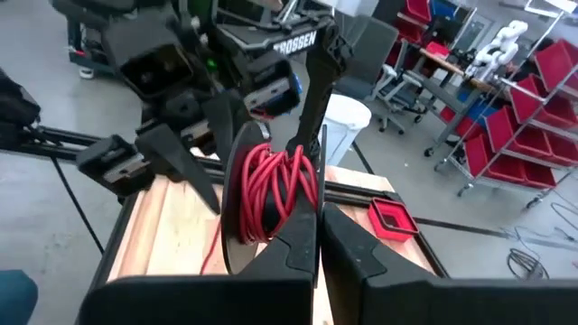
- In this image, which is closer: the point at [547, 169] or the point at [536, 246]?
= point at [536, 246]
- What's the depth of the point at [497, 118] in this frame (feet)? Round it. Leave out the unit.
= 9
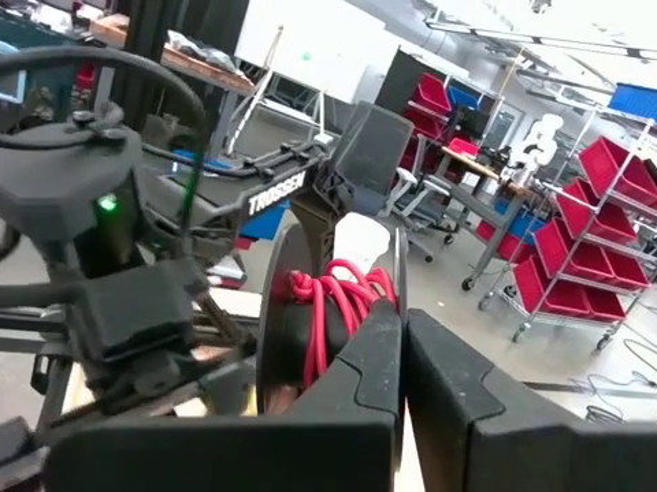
- In this image, which is closer: the point at [282, 435] or the point at [441, 219]?
= point at [282, 435]
- What's the depth of the point at [555, 157] in this frame (feet)? Round it. Leave out the unit.
= 12
